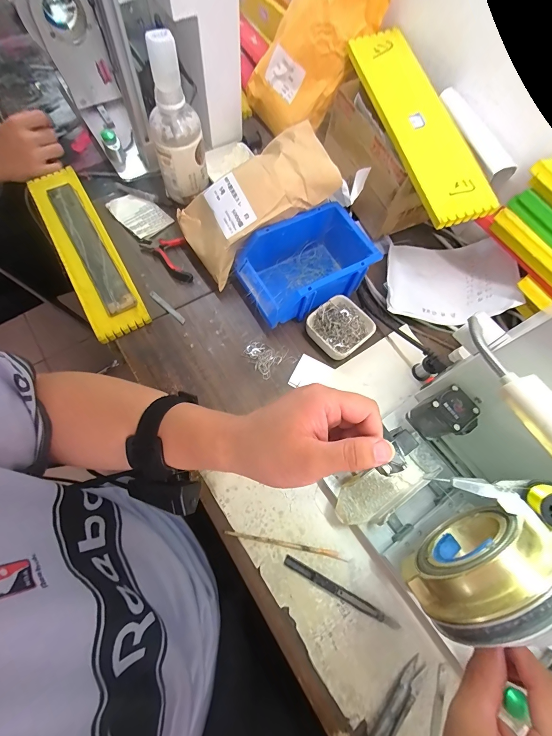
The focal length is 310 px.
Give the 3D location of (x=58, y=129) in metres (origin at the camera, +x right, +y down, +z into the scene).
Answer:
(-0.419, -0.453, 0.620)

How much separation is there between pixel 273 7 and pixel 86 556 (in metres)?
1.00

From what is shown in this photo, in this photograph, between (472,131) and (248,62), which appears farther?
(248,62)

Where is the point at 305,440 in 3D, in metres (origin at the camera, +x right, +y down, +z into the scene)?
(0.020, 0.054, 0.226)

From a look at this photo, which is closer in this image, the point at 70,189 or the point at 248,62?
the point at 70,189

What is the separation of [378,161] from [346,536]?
0.52 meters

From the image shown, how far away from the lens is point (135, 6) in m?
0.57

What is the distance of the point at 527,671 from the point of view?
0.702 ft

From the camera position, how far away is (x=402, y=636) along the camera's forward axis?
342 millimetres

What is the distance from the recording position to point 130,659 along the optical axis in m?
0.26

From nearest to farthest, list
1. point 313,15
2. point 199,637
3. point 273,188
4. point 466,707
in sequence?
point 466,707 → point 199,637 → point 273,188 → point 313,15

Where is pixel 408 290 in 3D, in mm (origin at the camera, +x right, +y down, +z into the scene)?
(212, -120, 528)

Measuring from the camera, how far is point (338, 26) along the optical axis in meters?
0.53

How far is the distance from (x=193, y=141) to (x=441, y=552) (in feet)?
2.00

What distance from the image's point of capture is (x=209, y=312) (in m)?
0.49

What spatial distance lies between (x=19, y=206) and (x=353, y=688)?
2.973ft

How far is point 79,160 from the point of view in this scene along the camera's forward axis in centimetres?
60.0

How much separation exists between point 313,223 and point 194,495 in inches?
16.57

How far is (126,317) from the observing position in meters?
0.46

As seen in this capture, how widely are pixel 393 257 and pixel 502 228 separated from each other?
155mm

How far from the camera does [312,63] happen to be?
0.56 meters

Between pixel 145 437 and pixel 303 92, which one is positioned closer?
pixel 145 437

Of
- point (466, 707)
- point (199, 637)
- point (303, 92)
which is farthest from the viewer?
point (303, 92)
